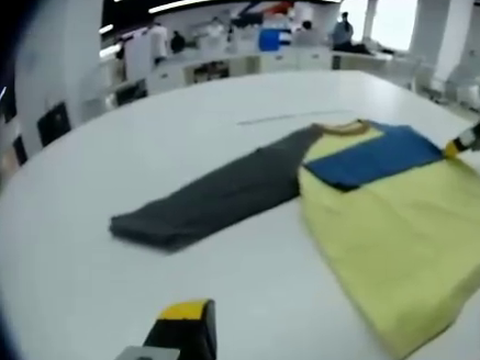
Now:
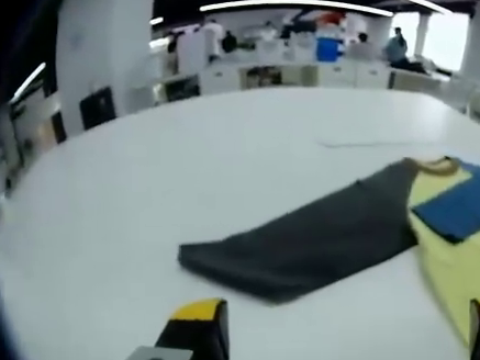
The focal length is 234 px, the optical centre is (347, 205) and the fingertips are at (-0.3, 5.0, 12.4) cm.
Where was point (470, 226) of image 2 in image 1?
[368, 176]
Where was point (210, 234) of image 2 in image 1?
[134, 205]
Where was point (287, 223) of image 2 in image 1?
[193, 188]
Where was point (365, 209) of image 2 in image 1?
[259, 169]
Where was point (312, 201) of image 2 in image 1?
[217, 168]
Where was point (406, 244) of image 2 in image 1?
[292, 194]
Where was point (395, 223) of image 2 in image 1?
[285, 177]
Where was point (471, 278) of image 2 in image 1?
[364, 224]
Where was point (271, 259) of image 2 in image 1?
[176, 216]
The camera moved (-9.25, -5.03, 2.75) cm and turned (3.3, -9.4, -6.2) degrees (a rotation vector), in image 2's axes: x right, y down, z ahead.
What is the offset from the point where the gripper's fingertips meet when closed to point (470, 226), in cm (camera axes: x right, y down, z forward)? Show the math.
In image 1: (368, 176)
Lens distortion: too large to triangulate
Depth ≈ 31.6 cm
Right of the camera ≈ 18.5 cm
Down from the camera ≈ 3.3 cm
From the fingertips = (right, down, depth) - fingertips = (18.5, 3.3, 31.6) - (-0.3, 5.0, 12.4) = (18.8, -1.7, 19.2) cm
Between the fingers? no
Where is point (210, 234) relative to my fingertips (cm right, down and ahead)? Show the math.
In image 1: (134, 205)
Lens distortion: too large to triangulate
Depth ≈ 25.7 cm
Right of the camera ≈ -17.3 cm
Down from the camera ≈ 3.7 cm
From the fingertips = (right, down, depth) - fingertips = (-17.3, 3.7, 25.7) - (-0.3, 5.0, 12.4) = (-17.0, -1.3, 13.3) cm
Between the fingers? no
